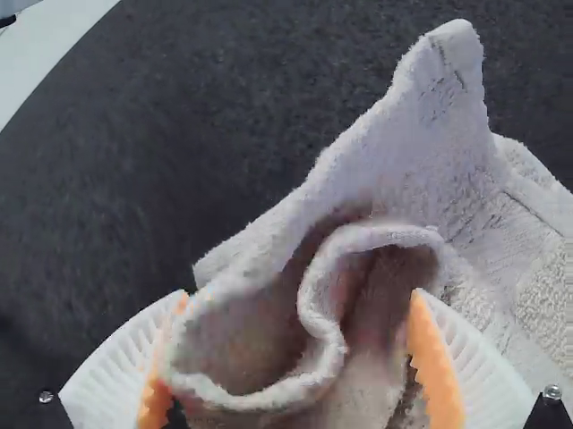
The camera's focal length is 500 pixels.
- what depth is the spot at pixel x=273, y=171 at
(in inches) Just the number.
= 7.9
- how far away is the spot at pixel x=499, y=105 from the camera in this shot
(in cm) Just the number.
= 17.3
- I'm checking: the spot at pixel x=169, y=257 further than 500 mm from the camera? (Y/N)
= N
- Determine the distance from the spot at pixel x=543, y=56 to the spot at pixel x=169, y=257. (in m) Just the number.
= 0.185
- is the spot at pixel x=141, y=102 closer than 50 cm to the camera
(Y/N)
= Y
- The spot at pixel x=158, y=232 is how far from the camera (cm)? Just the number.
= 21.4
